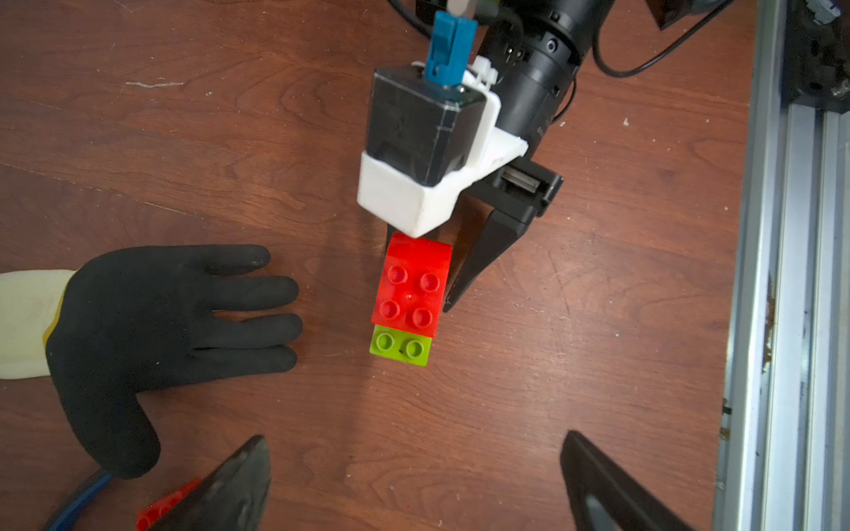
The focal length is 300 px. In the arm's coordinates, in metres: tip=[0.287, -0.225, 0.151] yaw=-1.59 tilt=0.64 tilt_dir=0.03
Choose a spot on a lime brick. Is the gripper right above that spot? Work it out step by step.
Lime brick: at (399, 347)
Where the gripper would land: (425, 371)
Gap right in the picture ~ -0.014 m
Gap up in the picture ~ 0.022 m
Picture right, in the arm's axes = (cos(yaw), sin(yaw)) = (cos(-1.59), sin(-1.59)) = (-0.019, -1.000)
Picture up, in the arm's axes = (-sin(yaw), cos(yaw)) = (1.000, -0.019)
Move = gap right * picture right + gap up * picture up = -0.014 * (-0.019, -1.000) + 0.022 * (1.000, -0.019) = (0.022, 0.014) m
New position = tip + move = (0.287, -0.225) + (0.022, 0.014) = (0.309, -0.211) m
Length of the move = sqrt(0.022**2 + 0.014**2) = 0.026 m
Lined up (within 0.02 m)? 0.026 >= 0.02, so no
